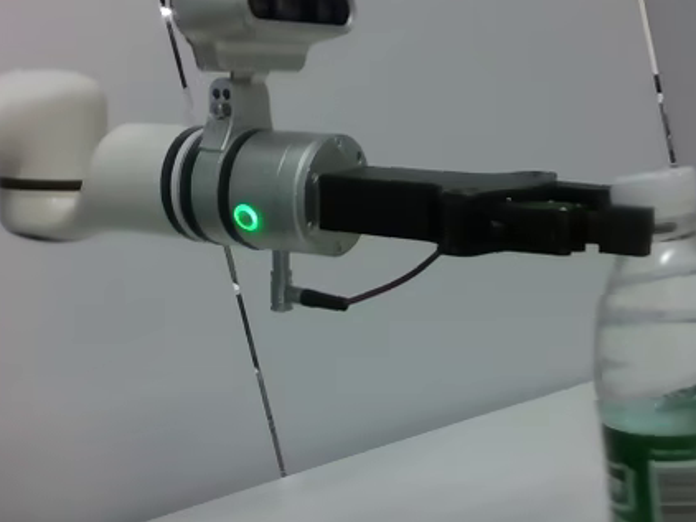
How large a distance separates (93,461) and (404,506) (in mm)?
273

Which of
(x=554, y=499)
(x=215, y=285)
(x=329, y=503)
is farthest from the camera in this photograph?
(x=215, y=285)

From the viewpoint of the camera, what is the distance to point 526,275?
0.875m

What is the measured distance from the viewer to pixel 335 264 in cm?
84.2

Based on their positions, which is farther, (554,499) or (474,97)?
(474,97)

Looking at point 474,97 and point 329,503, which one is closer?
point 329,503

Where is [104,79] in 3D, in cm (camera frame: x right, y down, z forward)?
(-18.8, -14.1, 79.2)

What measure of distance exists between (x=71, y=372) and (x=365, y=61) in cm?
34.4

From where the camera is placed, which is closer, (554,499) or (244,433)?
(554,499)

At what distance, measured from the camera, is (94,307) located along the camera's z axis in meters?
0.801

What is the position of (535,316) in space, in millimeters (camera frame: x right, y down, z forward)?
(166, 50, 880)

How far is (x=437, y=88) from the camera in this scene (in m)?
0.845

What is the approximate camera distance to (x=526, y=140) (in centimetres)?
86.5

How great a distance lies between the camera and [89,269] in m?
0.799

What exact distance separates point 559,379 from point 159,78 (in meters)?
0.430

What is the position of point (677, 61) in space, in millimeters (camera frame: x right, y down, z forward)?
(282, -171, 850)

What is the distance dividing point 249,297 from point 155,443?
0.140m

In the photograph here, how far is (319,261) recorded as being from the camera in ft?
2.751

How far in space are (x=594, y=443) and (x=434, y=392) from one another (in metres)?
0.187

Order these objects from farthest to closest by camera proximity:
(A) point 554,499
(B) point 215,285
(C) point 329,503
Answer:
1. (B) point 215,285
2. (C) point 329,503
3. (A) point 554,499

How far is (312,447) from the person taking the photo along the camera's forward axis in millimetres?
849

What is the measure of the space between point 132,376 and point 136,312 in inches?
2.04

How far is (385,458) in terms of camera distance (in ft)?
2.630
